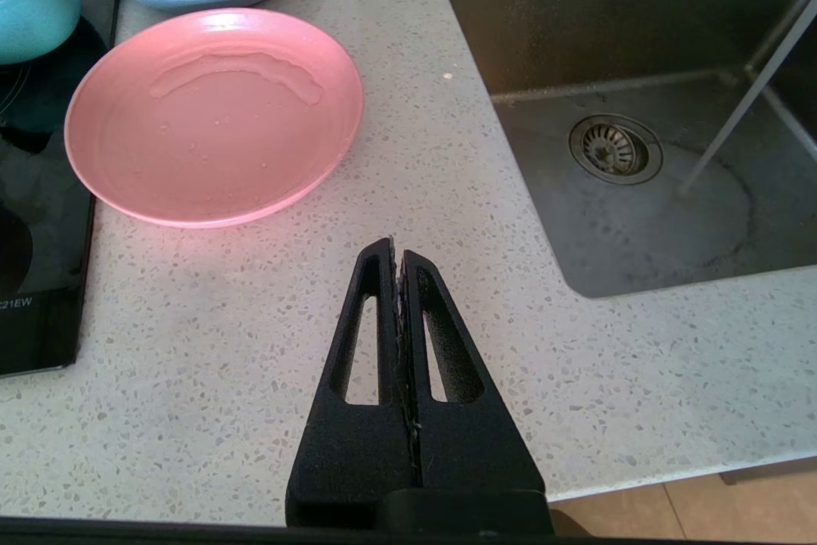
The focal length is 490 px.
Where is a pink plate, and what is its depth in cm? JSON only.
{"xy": [217, 107], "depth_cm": 37.1}
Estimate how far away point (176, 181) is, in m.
0.329
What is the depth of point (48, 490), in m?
0.248
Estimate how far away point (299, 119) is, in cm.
35.7
